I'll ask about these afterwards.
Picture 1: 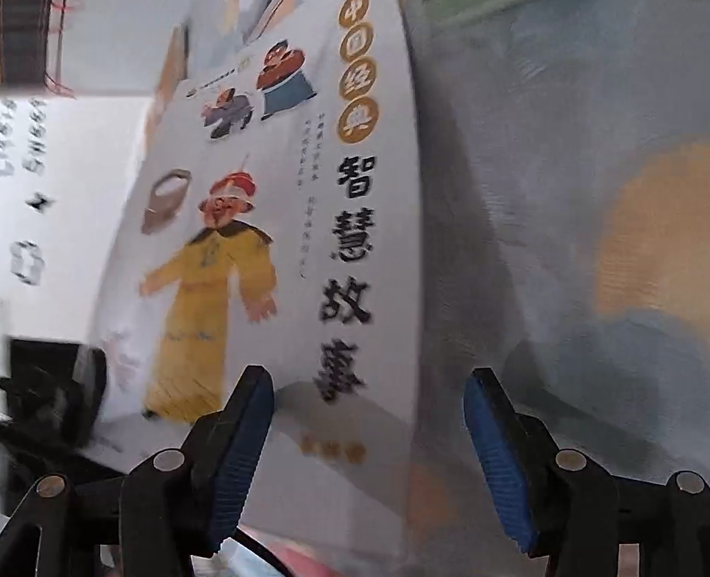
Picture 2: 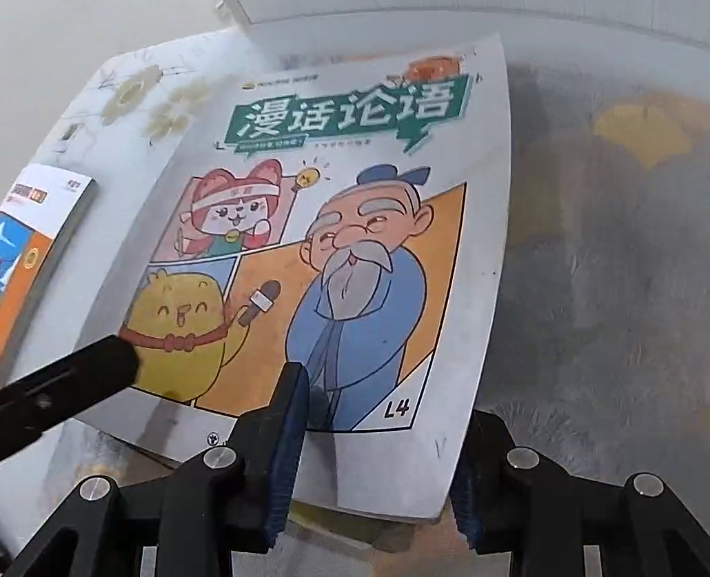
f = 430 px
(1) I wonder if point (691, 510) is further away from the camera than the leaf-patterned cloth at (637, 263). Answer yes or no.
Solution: no
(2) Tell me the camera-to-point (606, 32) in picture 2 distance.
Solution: Its depth is about 0.196 metres.
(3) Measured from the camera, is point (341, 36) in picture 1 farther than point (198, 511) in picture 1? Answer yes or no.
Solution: yes
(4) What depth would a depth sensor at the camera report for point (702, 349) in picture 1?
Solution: 0.072 metres, roughly.
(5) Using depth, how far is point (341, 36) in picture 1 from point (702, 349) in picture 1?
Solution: approx 0.166 metres
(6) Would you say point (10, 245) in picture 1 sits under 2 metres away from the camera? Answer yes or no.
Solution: yes
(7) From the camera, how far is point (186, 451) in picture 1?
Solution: That's 0.081 metres.
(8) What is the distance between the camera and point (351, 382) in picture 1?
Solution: I'd estimate 0.124 metres.
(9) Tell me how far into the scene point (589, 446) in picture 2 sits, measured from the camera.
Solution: The depth is 0.115 metres.
